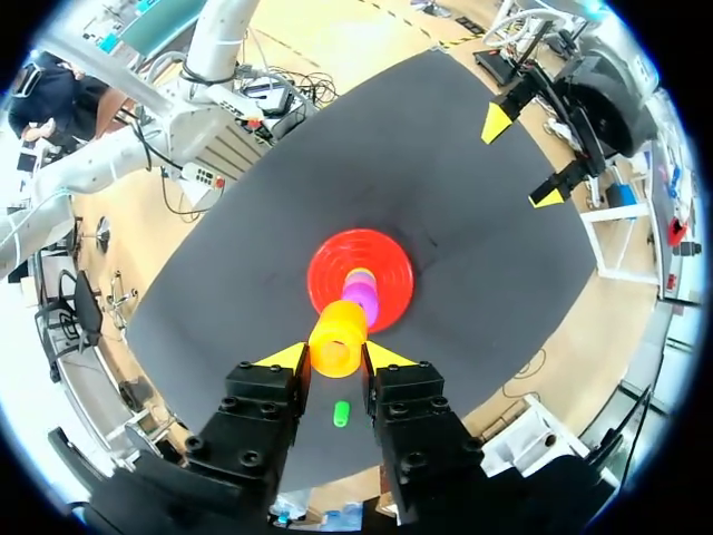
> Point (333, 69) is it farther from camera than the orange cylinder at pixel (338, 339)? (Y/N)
Y.
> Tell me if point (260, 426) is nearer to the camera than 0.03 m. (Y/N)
N.
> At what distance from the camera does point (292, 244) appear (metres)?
I'd estimate 0.401 m.
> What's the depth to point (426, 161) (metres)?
That's 0.365 m.
